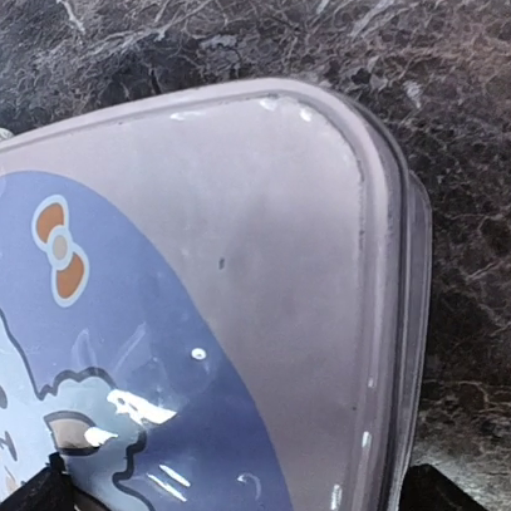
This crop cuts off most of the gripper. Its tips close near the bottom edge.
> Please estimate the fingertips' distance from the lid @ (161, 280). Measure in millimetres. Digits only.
57
